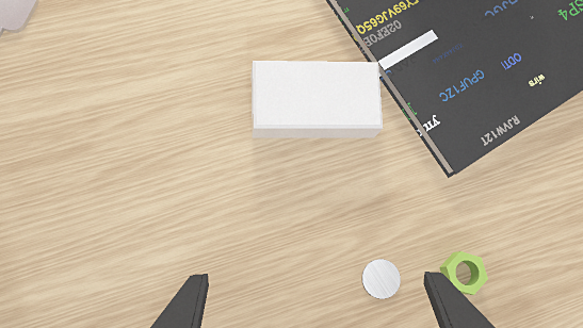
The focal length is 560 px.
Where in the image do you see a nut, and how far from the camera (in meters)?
(474,269), 0.292 meters

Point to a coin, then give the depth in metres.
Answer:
[381,279], 0.289 metres

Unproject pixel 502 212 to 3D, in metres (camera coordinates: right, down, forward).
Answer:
(0.114, 0.026, 0.306)

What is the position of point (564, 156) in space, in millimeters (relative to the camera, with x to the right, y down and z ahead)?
(153, -5, 317)

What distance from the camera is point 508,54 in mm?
314

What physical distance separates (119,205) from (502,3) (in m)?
0.238

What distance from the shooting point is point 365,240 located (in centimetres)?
29.5

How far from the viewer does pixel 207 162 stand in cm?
29.4

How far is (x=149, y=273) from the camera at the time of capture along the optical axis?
0.280 meters

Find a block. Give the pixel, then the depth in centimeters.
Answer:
(316,99), 28.5 centimeters

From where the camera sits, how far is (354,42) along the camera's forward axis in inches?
12.52

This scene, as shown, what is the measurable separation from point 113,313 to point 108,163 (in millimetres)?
75

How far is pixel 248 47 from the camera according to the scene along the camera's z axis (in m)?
0.311

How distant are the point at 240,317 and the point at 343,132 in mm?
107

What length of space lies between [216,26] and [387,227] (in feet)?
0.471

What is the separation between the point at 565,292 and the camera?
0.986ft

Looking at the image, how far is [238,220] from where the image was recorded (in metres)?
0.290

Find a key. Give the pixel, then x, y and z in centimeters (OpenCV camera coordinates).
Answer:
(0, 18), at (-15.3, -7.7, 29.5)
